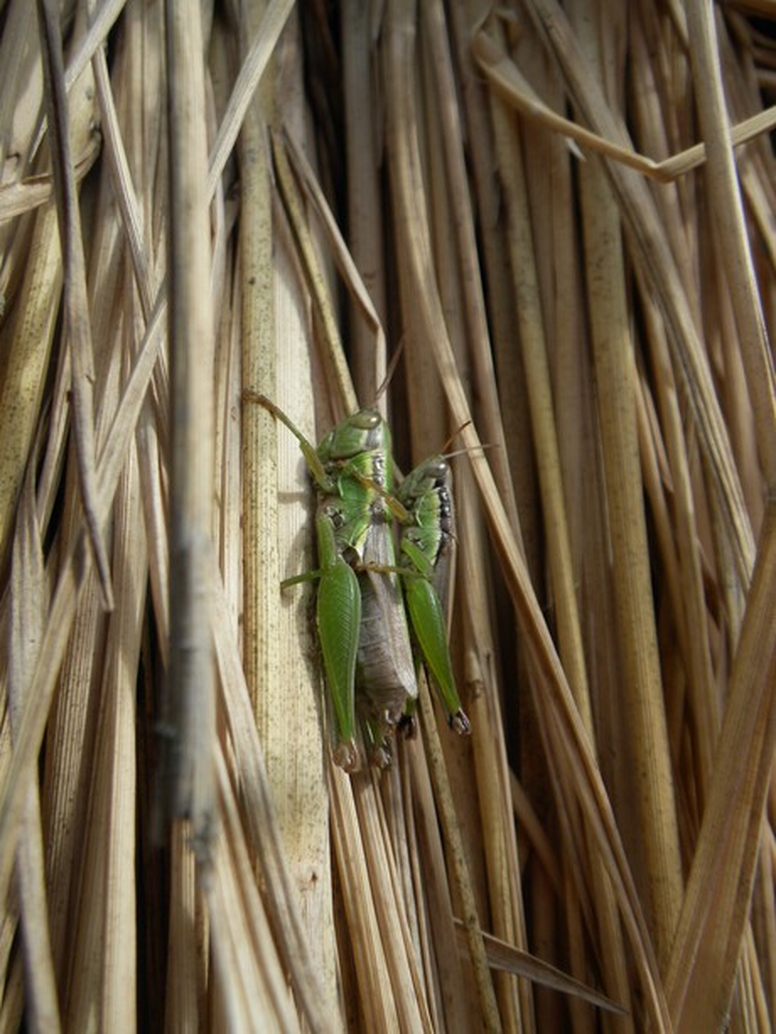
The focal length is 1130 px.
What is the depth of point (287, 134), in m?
0.111
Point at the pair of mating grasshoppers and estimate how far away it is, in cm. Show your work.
Position in the image: (378, 584)
Edge pixels: (365, 412), (388, 763)
Apparent size = √((388 − 365)² + (763 − 412)²) = 352 px
Actual size ≈ 3.1 cm
Depth = focal length × actual size / apparent size = 1130 × 3.1 / 352 = 10.0 cm
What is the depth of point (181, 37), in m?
0.065
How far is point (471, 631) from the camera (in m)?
0.103
